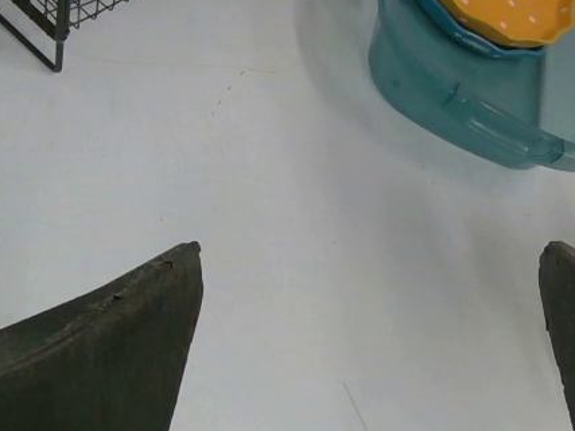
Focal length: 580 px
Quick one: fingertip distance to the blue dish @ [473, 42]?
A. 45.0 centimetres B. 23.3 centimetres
A.
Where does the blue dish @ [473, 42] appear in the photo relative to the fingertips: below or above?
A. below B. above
B.
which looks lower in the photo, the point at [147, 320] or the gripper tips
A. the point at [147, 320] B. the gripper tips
A.
